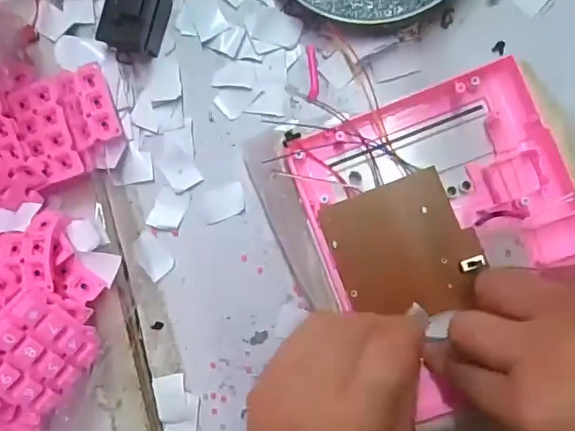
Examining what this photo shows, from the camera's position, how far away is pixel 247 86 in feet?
1.09

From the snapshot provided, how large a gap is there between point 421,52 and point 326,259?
149 millimetres

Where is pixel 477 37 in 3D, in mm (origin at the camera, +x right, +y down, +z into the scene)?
(118, -111, 321)

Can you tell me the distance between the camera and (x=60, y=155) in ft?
1.00

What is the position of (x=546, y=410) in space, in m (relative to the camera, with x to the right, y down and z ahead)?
(0.096, 0.072, 0.191)

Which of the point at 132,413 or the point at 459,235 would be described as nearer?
the point at 459,235

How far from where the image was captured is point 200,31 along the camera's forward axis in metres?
0.34

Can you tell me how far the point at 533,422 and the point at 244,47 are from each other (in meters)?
0.26

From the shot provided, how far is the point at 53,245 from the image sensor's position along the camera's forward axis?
29.5 centimetres

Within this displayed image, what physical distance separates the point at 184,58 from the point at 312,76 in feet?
0.28

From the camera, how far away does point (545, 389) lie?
0.19 meters

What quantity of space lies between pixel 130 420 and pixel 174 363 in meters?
0.04

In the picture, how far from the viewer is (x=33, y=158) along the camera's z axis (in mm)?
301

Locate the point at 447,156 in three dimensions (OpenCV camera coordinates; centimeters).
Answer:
(8.9, -3.3, 28.6)

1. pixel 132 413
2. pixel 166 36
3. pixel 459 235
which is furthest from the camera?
pixel 166 36

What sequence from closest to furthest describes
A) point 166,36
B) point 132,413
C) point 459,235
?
point 459,235 < point 132,413 < point 166,36

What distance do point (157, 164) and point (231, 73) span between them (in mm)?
77

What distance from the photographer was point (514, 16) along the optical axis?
318 millimetres

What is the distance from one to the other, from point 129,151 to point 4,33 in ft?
0.36

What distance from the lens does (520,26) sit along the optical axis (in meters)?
0.32

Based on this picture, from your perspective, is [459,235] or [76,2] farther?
[76,2]

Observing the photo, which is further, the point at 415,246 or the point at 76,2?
the point at 76,2

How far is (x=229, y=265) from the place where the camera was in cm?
32.9
